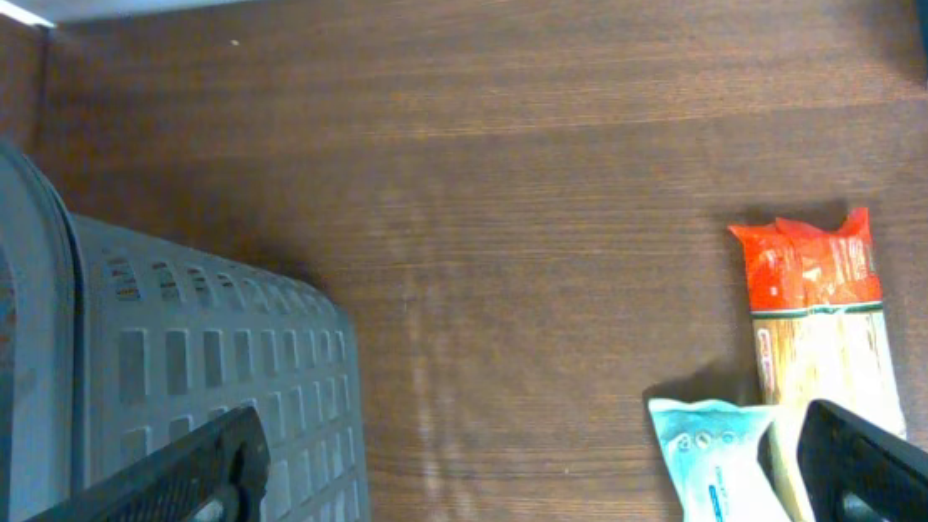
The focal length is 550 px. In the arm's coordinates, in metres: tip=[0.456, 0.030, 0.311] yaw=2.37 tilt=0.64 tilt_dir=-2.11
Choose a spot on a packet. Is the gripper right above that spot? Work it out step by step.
Packet: pixel (708, 430)
Spot straight below the gripper: (607, 355)
Offset right in the image ≈ 0.069 m
Offset up in the image ≈ -0.048 m
Image right, in the arm's axes = (cos(yaw), sin(yaw)) = (cos(2.37), sin(2.37)) = (-0.717, 0.697)
Image up, in the arm's axes = (-sin(yaw), cos(yaw)) = (-0.697, -0.717)
Move = offset right × image right + offset up × image up = 0.069 × (-0.717, 0.697) + (-0.048) × (-0.697, -0.717) = (-0.016, 0.083) m
New position = tip + move = (0.456, 0.030) + (-0.016, 0.083) = (0.440, 0.113) m
Length of the move = √((-0.016)² + 0.083²) = 0.085 m
Lined up (within 0.02 m)? 0.085 ≥ 0.02, so no
